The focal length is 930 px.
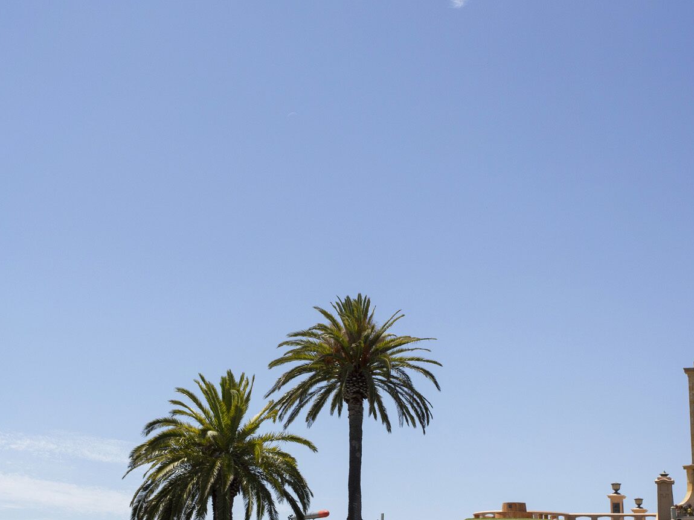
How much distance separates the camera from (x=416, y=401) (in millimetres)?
43753

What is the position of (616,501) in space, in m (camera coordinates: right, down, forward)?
(17.71, 15.97, 62.69)

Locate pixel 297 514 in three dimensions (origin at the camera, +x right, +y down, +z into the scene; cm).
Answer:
(-197, 1007, 3686)

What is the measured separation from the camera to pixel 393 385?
43214 mm

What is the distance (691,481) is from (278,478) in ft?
143

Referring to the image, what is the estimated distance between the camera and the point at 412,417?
1729 inches

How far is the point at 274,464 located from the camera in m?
36.0

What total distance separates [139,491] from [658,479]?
37.4 metres

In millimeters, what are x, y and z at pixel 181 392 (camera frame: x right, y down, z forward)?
(-6575, 5288, 36740)

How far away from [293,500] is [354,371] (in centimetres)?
806

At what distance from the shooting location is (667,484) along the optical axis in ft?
197

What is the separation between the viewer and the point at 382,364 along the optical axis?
43020mm

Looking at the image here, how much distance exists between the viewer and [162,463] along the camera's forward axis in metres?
35.5

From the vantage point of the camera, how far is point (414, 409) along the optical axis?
1724 inches

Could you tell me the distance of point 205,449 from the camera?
117 feet

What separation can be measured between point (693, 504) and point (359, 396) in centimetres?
3551
